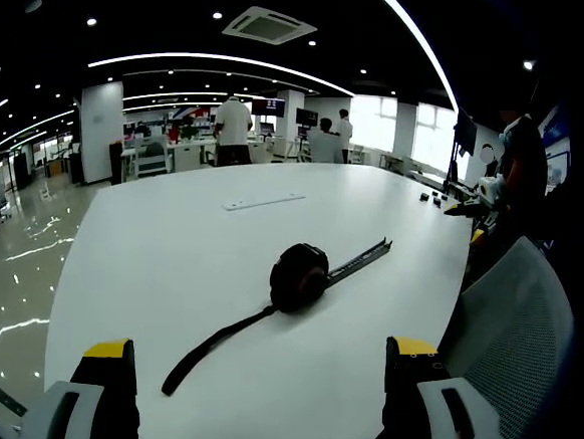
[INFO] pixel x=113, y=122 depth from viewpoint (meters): 3.2
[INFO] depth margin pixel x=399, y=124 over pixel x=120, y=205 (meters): 4.1
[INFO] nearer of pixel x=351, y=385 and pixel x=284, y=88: pixel x=351, y=385
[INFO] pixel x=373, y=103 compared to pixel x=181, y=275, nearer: pixel x=181, y=275
